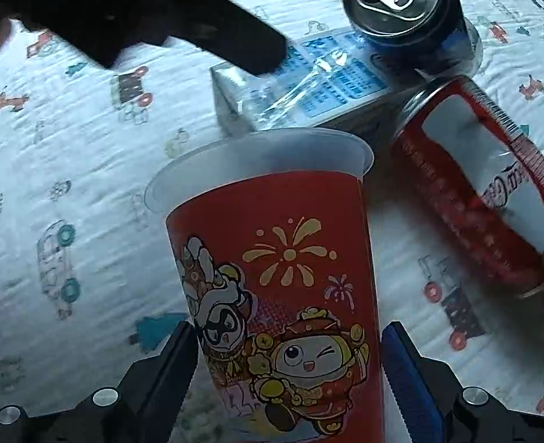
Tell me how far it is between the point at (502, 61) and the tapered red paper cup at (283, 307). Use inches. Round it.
It comes to 13 inches.
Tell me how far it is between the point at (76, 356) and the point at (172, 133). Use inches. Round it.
It comes to 5 inches.
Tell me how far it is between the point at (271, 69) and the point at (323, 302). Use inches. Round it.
It comes to 3 inches.
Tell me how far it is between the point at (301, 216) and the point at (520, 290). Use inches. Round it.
It comes to 5 inches.
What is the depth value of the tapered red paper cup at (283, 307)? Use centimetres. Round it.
Looks like 10 centimetres.
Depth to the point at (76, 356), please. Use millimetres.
I'd say 153 millimetres.
